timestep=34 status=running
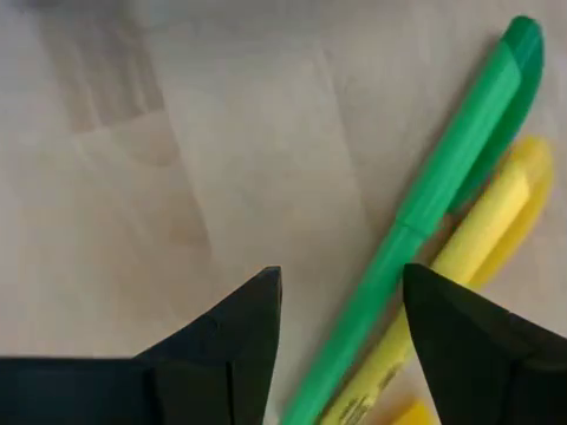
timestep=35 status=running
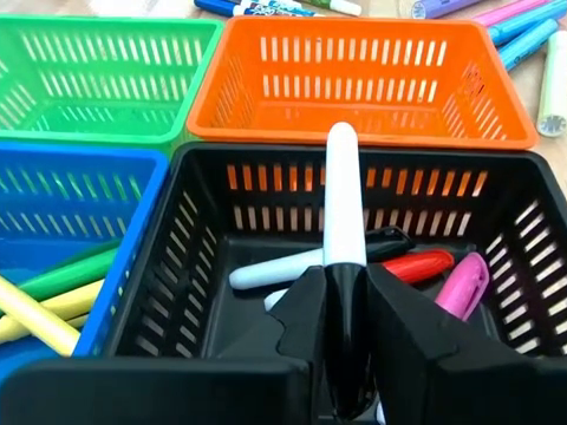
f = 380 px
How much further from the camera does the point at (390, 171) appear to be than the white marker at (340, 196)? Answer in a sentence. The depth gap between the white marker at (340, 196) and the farther point at (390, 171) is 44 mm.
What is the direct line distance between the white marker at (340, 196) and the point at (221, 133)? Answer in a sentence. Measured in 3D, the distance from the white marker at (340, 196) to the point at (221, 133) is 72 mm.
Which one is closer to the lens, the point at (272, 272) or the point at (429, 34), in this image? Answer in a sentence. Comparing how far the point at (272, 272) and the point at (429, 34) are from the camera, the nearer is the point at (272, 272).
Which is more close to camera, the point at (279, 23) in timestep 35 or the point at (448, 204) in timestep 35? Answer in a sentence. Between the point at (279, 23) in timestep 35 and the point at (448, 204) in timestep 35, the one that comes first in depth is the point at (448, 204) in timestep 35.
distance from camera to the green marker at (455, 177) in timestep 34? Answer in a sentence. From the lens, the green marker at (455, 177) in timestep 34 is about 106 mm away.
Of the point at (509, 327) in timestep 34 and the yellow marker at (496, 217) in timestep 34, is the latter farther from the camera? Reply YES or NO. YES
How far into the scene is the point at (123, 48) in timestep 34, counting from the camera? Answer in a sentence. The image puts the point at (123, 48) in timestep 34 at a depth of 112 mm.
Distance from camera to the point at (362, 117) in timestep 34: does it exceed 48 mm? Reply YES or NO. YES
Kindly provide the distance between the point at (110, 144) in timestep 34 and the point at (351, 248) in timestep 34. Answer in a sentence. The distance separating the point at (110, 144) in timestep 34 and the point at (351, 248) in timestep 34 is roughly 79 mm.
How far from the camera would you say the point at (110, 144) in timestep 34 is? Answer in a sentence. Looking through the camera, the point at (110, 144) in timestep 34 is about 115 mm away.
